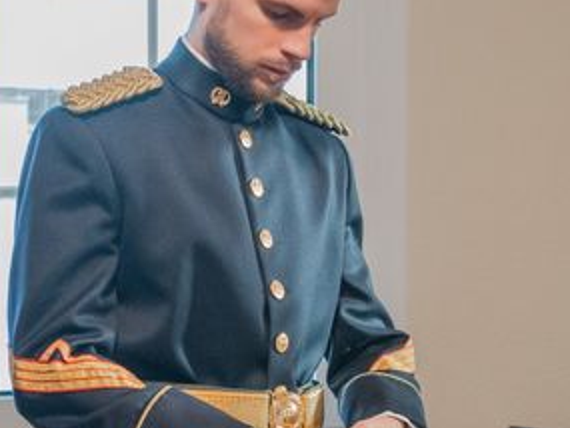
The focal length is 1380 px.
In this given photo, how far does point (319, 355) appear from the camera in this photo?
167 centimetres

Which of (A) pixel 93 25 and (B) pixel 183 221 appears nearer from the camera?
(B) pixel 183 221

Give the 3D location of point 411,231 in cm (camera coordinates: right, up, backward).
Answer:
(22, -3, -239)

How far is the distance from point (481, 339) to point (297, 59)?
39.3 inches

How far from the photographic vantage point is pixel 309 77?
2.43 meters

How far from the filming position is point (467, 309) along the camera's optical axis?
2.41 metres

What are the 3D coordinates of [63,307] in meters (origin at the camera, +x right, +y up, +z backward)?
(-0.23, -0.10, -1.43)

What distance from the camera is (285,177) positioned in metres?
1.65

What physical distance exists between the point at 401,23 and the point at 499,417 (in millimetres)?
710

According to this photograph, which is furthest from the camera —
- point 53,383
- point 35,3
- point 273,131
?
point 35,3

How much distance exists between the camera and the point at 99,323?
4.79 feet

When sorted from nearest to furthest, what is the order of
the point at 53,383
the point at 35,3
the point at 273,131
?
the point at 53,383
the point at 273,131
the point at 35,3

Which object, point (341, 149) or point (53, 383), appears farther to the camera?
point (341, 149)

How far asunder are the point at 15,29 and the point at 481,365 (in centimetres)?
99

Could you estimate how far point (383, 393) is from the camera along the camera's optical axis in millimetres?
1653

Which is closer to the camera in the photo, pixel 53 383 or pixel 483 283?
pixel 53 383

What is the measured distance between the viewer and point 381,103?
7.79 ft

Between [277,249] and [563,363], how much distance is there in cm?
102

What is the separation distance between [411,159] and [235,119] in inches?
32.1

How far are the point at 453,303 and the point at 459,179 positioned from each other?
0.22 m

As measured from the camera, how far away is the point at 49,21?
235 cm

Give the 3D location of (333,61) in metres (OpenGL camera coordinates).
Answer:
(0.08, 0.26, -2.37)

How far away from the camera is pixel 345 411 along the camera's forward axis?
1696 mm
